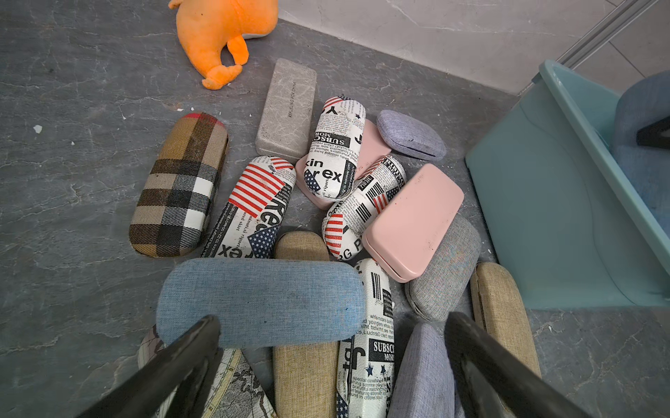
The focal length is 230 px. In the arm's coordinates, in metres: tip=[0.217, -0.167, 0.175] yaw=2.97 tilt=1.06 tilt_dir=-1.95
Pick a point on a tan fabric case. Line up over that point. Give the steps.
Tan fabric case: pixel (304, 364)
Going straight down, the gripper lands at: (290, 342)
Offset right in the image ≈ 0.019 m
Offset up in the image ≈ -0.014 m
Image right, in the arm's axes = (cos(yaw), sin(yaw)) = (cos(2.97), sin(2.97)) = (-0.985, 0.171)
Image up, in the arm's axes = (-sin(yaw), cos(yaw)) = (-0.171, -0.985)
Move = offset right × image right + offset up × image up = 0.019 × (-0.985, 0.171) + (-0.014) × (-0.171, -0.985) = (-0.016, 0.017) m
New position = tip + move = (0.217, -0.167) + (-0.016, 0.017) = (0.201, -0.150) m
Length of the move = √((-0.016)² + 0.017²) = 0.023 m
Already lined up (within 0.02 m)? 0.023 ≥ 0.02, so no
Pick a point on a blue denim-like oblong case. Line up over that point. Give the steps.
Blue denim-like oblong case: pixel (260, 300)
Going straight down, the gripper lands at: (290, 342)
Offset right in the image ≈ -0.026 m
Offset up in the image ≈ 0.026 m
Image right, in the arm's axes = (cos(yaw), sin(yaw)) = (cos(2.97), sin(2.97)) = (-0.985, 0.171)
Image up, in the arm's axes = (-sin(yaw), cos(yaw)) = (-0.171, -0.985)
Move = offset right × image right + offset up × image up = -0.026 × (-0.985, 0.171) + 0.026 × (-0.171, -0.985) = (0.021, -0.030) m
New position = tip + move = (0.217, -0.167) + (0.021, -0.030) = (0.238, -0.197) m
Length of the move = √(0.021² + (-0.030)²) = 0.037 m
Already lined up (within 0.02 m)? 0.037 ≥ 0.02, so no
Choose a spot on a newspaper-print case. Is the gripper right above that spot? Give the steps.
Newspaper-print case: pixel (366, 343)
Going straight down, the gripper lands at: (290, 342)
Offset right in the image ≈ 0.068 m
Offset up in the image ≈ 0.000 m
Image right, in the arm's axes = (cos(yaw), sin(yaw)) = (cos(2.97), sin(2.97)) = (-0.985, 0.171)
Image up, in the arm's axes = (-sin(yaw), cos(yaw)) = (-0.171, -0.985)
Move = offset right × image right + offset up × image up = 0.068 × (-0.985, 0.171) + 0.000 × (-0.171, -0.985) = (-0.067, 0.012) m
New position = tip + move = (0.217, -0.167) + (-0.067, 0.012) = (0.150, -0.155) m
Length of the move = √((-0.067)² + 0.012²) = 0.068 m
Lined up (within 0.02 m)? 0.068 ≥ 0.02, so no
